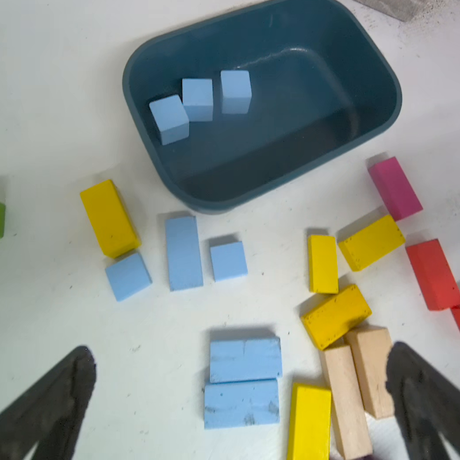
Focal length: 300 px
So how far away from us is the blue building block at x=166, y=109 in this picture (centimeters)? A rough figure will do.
About 29 cm.
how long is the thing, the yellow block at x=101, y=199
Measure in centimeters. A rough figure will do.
That's around 6 cm.
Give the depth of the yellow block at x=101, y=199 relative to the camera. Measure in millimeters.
It's about 257 mm away.
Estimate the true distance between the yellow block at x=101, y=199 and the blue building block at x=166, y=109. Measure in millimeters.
That's roughly 98 mm.
